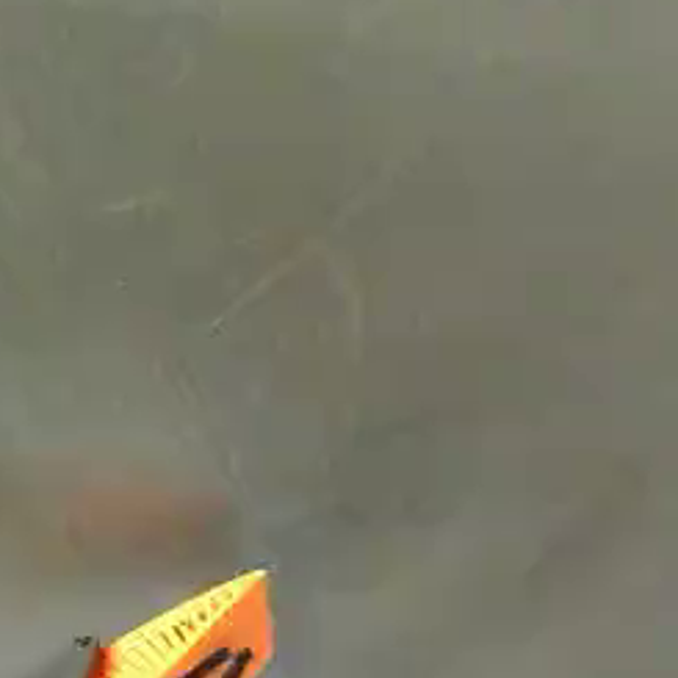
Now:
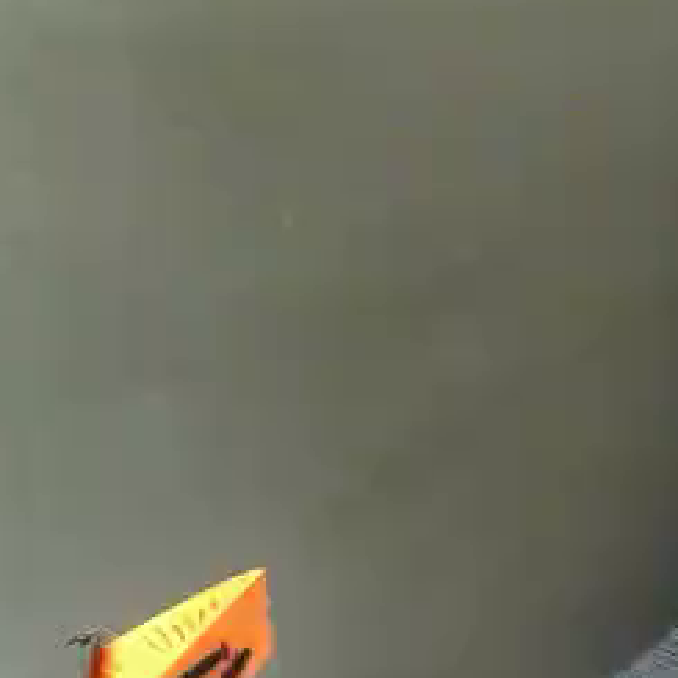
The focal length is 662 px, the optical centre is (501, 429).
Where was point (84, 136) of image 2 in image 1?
out of view
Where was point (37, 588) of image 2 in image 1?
out of view
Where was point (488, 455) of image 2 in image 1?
out of view
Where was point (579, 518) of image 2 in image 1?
out of view
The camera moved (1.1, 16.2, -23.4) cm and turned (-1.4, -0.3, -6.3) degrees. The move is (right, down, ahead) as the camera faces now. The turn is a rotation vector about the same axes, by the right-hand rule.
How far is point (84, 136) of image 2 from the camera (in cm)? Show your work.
In image 1: out of view, so can't triangulate
Estimated depth ≈ 31.1 cm
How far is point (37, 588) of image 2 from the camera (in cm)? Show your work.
In image 1: out of view, so can't triangulate
Estimated depth ≈ 42.0 cm
